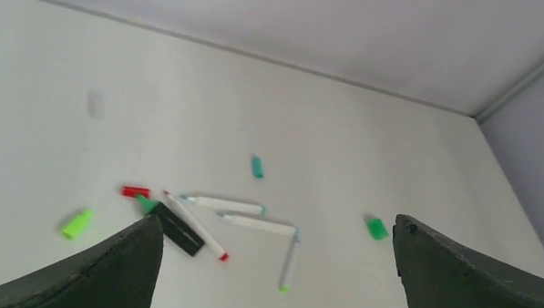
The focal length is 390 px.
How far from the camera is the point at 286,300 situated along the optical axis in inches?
18.20

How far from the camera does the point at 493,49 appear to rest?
2.731 ft

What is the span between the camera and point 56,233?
0.40 meters

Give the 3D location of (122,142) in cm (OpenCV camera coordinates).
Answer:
(-18.5, -1.4, 49.2)

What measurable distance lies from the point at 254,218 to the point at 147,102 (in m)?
0.22

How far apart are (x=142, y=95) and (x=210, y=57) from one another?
15.1 centimetres

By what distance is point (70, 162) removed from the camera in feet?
1.47

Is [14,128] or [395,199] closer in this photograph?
[14,128]

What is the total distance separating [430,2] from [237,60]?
0.36 m

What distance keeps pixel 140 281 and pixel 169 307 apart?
0.31 metres

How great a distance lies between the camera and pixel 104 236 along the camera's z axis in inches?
16.36

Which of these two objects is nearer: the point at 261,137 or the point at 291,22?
the point at 261,137

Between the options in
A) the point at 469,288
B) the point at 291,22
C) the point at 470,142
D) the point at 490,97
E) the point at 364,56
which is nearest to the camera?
the point at 469,288

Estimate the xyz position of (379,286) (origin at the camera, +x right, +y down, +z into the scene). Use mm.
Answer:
(150, 185, 532)

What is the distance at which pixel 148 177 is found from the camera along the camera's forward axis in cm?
47.9

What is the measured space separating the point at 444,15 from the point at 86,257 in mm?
791

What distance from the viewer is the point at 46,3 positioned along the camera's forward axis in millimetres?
572

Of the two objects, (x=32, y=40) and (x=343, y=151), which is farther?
(x=343, y=151)

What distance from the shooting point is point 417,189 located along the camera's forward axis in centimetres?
69.3

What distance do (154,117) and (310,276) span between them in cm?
29.6

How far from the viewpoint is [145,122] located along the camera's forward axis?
52.4 centimetres

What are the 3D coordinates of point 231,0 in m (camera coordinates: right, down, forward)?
(-0.064, -0.248, 0.649)

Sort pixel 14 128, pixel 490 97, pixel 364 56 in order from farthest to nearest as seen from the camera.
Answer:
pixel 490 97
pixel 364 56
pixel 14 128
